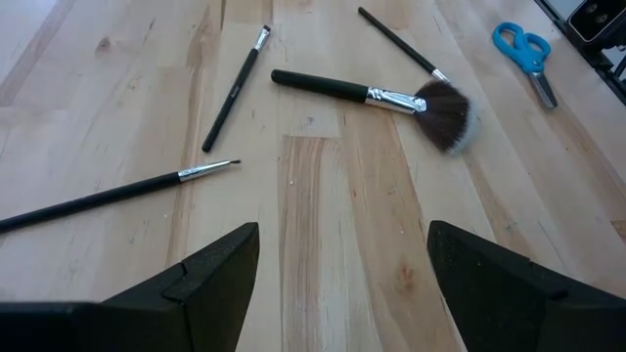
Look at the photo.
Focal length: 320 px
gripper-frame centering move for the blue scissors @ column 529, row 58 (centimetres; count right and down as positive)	(+18.7, -6.2)
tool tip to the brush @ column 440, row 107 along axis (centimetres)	13.2
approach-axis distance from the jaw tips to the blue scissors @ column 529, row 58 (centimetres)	21.6
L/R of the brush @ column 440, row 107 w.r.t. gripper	right
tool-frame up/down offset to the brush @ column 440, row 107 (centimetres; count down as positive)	-2.7
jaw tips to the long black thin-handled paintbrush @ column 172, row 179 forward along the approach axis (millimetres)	67
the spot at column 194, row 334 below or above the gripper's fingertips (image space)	below
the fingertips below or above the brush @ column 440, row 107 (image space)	below
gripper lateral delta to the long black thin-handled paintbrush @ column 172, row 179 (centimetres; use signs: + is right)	-8.9
